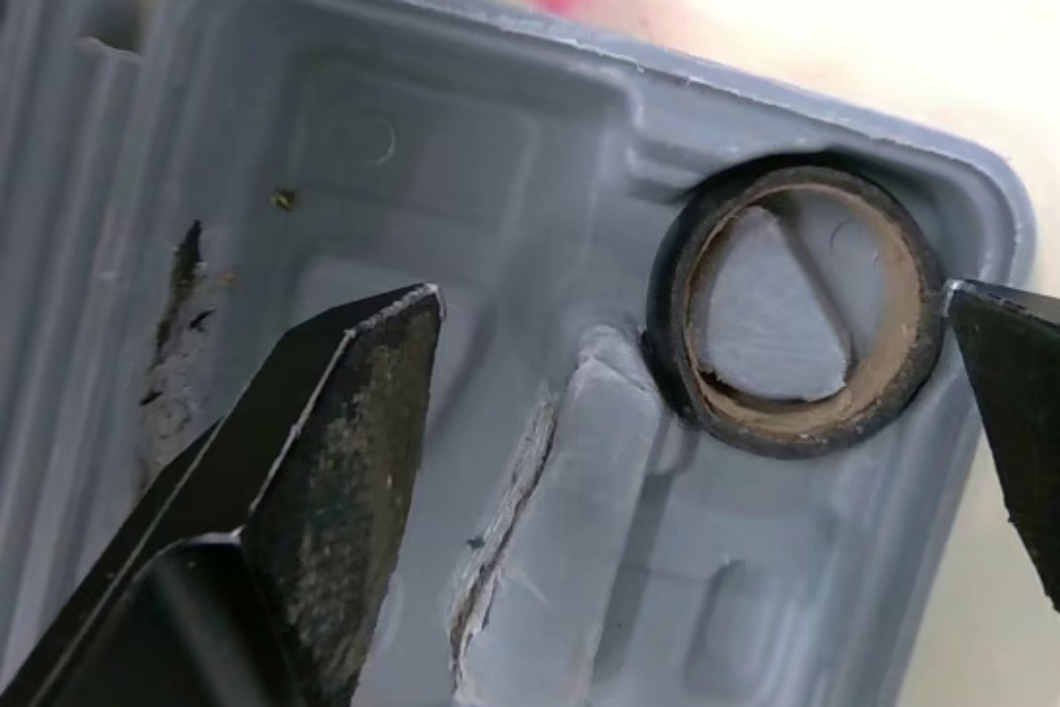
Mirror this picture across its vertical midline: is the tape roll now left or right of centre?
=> Left
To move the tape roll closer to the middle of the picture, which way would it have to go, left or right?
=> Left
